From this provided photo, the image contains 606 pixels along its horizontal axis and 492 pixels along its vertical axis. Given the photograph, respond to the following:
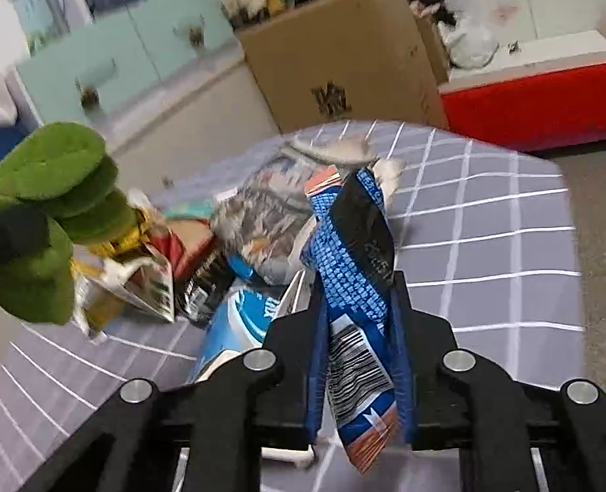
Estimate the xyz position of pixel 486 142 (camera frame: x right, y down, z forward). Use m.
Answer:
(0.675, -0.372, 1.343)

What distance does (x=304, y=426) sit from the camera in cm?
7.1

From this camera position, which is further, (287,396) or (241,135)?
(241,135)

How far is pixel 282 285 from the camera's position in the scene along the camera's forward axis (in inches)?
10.05

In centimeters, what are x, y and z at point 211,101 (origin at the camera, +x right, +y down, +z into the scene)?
(-26.3, -38.8, 104.9)

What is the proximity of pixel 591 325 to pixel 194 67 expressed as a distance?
130.7 centimetres

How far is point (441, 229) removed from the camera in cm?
25.2

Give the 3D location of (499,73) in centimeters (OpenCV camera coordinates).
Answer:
(68.7, -59.9, 120.3)

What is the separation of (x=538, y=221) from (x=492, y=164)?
0.081 meters

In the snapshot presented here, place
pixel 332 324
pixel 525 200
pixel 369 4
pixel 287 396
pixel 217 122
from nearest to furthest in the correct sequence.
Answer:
pixel 287 396 → pixel 332 324 → pixel 525 200 → pixel 369 4 → pixel 217 122

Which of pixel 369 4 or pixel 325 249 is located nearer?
pixel 325 249

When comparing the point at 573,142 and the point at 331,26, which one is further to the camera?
the point at 573,142

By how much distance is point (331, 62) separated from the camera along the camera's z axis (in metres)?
1.025

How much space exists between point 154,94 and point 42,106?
0.341m

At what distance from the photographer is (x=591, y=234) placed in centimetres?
97.4

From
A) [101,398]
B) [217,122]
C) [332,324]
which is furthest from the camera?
[217,122]

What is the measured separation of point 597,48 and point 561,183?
129.1 cm

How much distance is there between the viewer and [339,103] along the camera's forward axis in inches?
43.63

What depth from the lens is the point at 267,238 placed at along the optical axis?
27.5 cm

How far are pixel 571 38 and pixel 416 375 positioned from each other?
1.682 m

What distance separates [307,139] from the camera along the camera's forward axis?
1.583ft

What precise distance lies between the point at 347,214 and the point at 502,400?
2.85 inches

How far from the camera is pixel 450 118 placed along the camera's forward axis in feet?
4.387
